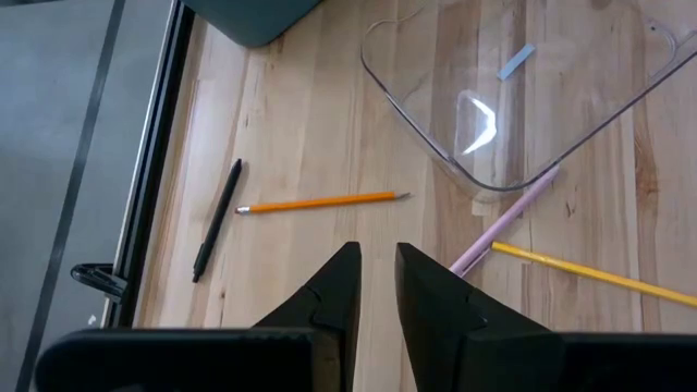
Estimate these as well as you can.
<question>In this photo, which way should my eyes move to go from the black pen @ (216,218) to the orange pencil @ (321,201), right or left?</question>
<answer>right</answer>
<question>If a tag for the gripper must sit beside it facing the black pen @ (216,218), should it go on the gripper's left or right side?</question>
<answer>left</answer>
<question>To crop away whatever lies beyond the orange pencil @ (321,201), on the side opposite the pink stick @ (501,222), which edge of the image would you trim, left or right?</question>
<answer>left</answer>
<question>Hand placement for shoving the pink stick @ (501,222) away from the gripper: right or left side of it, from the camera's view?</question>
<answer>left</answer>
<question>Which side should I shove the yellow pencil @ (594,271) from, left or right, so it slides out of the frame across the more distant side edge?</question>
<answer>right</answer>
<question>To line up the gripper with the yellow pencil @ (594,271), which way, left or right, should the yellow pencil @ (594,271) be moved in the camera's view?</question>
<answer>left</answer>
